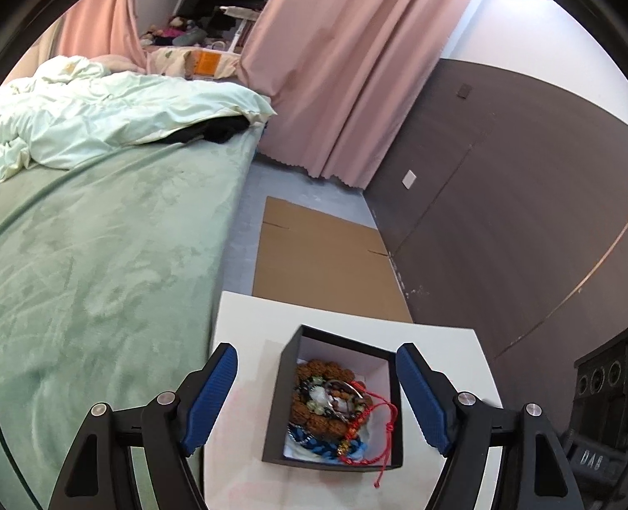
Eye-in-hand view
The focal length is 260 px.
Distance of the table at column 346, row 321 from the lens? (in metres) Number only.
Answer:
0.319
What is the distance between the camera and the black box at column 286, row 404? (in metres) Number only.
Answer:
0.166
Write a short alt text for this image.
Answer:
A gripper reaches toward an open box of beaded jewelry on a white table beside a bed.
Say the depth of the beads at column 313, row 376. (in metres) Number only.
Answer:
0.229
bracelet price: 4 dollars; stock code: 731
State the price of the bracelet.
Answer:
4 dollars
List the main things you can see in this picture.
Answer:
There is a bed with green covers, pink curtains, a flat piece of cardboard, a white table, an open box of beaded jewelry and a two-fingered gripper.
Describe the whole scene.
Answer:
A gripper with blue pads is held over a white tabletop where an open dark box holds beaded jewelry and a red cord. A bed with pale green covers is on the left, and a dark wall panel is on the right. Pink curtains hang at the back, with a sheet of brown cardboard on the floor in front of them.
